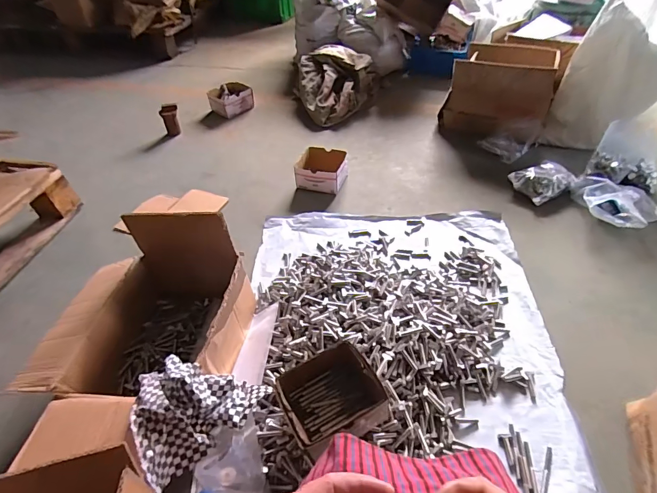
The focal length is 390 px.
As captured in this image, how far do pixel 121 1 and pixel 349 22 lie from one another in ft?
4.398

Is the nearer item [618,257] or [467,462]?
[467,462]

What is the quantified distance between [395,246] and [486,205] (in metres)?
0.359

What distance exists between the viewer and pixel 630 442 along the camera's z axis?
69.2 cm

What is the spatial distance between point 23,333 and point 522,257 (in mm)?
1360

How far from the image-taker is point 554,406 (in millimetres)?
774

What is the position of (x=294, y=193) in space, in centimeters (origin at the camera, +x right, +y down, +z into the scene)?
(-11.6, -18.1, 133.5)

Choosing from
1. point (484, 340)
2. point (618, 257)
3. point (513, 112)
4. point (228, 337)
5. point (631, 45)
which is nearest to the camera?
point (228, 337)

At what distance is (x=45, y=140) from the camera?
1.537m

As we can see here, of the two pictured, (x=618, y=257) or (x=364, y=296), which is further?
(x=618, y=257)

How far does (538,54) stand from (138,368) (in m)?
1.675

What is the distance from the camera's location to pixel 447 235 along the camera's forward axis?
3.765 ft

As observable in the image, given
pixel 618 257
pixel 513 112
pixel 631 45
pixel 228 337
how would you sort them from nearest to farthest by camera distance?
pixel 228 337 < pixel 618 257 < pixel 631 45 < pixel 513 112

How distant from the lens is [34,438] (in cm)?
61.1

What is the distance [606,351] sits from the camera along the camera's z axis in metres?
0.872

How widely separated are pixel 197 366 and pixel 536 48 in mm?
1614

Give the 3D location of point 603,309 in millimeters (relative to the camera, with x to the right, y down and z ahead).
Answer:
(653, 149, 925)

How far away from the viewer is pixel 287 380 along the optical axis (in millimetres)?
686

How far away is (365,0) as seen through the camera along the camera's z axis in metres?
1.934

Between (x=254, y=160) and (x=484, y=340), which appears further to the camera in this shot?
(x=254, y=160)

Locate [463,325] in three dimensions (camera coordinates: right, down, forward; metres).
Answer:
(0.303, 0.177, 0.880)

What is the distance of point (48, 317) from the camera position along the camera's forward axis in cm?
106.4

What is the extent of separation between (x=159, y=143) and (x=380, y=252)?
1.096 meters
